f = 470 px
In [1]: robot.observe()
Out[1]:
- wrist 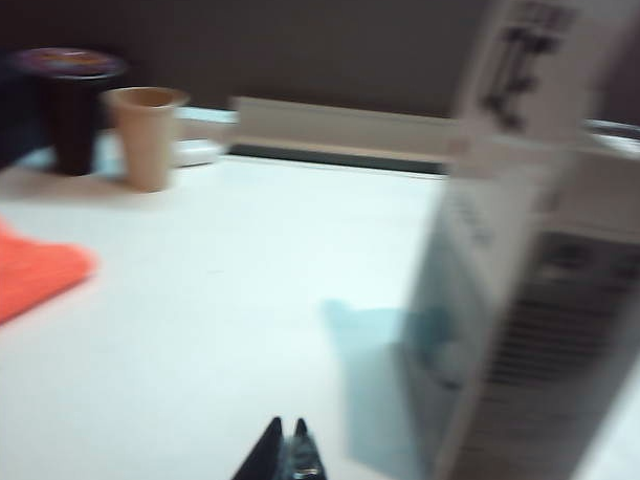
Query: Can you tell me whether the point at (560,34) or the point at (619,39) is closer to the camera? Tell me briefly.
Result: The point at (619,39), by the look of it.
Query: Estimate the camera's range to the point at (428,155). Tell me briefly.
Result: 29.2 inches.
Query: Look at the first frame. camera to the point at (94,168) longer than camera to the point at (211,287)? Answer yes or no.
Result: Yes
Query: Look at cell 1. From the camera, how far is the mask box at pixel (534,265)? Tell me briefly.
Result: 6.7 inches or so.
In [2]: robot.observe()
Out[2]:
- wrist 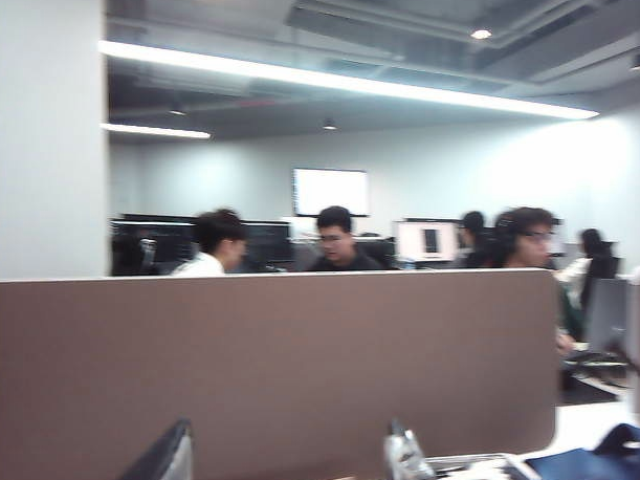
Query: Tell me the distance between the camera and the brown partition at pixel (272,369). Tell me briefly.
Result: 27.1 inches, roughly.
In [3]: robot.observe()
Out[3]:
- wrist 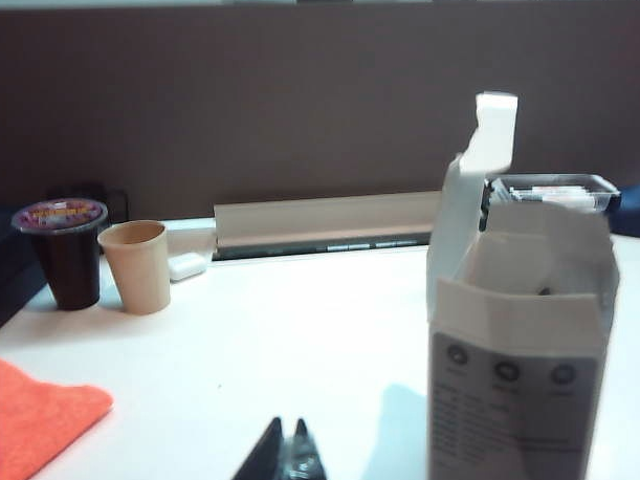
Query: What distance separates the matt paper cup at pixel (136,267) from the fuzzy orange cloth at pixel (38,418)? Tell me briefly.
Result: Just about 7.4 inches.
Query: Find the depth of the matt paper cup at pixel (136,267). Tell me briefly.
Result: I'd estimate 21.3 inches.
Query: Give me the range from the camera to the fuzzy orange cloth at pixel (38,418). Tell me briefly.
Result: 15.5 inches from the camera.
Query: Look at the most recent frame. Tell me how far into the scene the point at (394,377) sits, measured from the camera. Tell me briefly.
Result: Depth: 17.4 inches.
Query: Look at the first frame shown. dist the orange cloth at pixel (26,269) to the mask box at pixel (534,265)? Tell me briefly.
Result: Estimated: 13.7 inches.
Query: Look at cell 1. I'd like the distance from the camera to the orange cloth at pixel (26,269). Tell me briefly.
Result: It's about 14.1 inches away.
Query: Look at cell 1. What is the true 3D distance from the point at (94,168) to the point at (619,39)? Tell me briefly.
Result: About 21.3 inches.
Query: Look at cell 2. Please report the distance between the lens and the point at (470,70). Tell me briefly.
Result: Maybe 190.8 inches.
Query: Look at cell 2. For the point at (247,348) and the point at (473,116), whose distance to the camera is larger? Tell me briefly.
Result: The point at (473,116) is further away.
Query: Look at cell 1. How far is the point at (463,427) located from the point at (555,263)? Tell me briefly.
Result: I get 3.6 inches.
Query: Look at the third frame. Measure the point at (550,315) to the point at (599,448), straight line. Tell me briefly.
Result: ~9.4 inches
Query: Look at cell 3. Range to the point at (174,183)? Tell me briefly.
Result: Estimated at 30.9 inches.
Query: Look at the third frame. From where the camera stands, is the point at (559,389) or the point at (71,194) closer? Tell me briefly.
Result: The point at (559,389), it seems.
